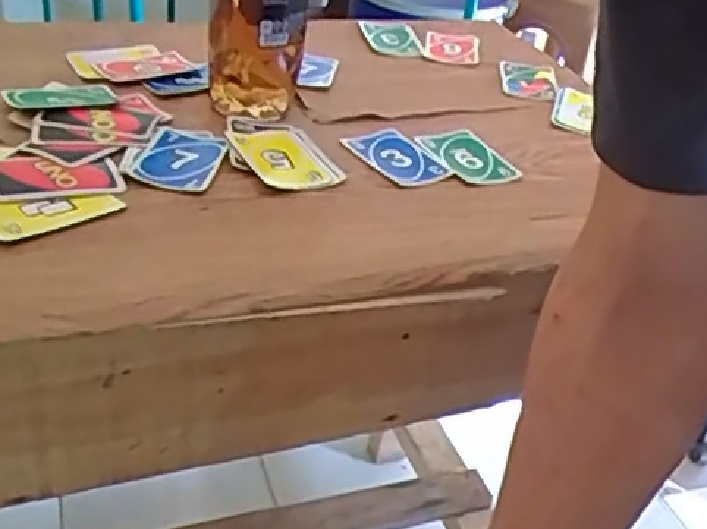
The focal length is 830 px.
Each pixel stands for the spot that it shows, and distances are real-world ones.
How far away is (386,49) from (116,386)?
1.723ft

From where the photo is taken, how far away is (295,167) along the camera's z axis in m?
0.62

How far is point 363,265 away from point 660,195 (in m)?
0.24

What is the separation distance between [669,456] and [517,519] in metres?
0.08

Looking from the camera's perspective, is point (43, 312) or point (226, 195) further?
point (226, 195)

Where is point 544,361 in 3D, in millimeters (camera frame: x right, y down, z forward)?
(84, 42, 366)

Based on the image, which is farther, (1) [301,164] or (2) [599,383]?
(1) [301,164]

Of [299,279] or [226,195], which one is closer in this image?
[299,279]

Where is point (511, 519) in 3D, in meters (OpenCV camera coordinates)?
(0.076, 0.123, 0.405)

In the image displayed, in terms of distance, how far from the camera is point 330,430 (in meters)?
0.59

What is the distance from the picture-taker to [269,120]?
68.6cm

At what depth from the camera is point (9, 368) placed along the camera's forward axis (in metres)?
0.45

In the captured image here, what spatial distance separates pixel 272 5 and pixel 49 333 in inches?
12.82

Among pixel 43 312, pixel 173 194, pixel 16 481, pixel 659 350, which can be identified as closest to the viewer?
pixel 659 350

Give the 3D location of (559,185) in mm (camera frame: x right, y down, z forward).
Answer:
(160, -62, 647)

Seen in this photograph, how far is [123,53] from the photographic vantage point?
76.2 cm

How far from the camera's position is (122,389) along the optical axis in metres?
0.49

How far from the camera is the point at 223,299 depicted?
0.48 metres

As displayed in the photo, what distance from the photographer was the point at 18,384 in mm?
462

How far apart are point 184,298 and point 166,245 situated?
5.5 centimetres

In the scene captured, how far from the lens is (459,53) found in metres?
0.88

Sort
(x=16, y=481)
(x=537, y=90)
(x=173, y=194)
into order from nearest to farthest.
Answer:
1. (x=16, y=481)
2. (x=173, y=194)
3. (x=537, y=90)

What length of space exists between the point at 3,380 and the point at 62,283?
6.2cm
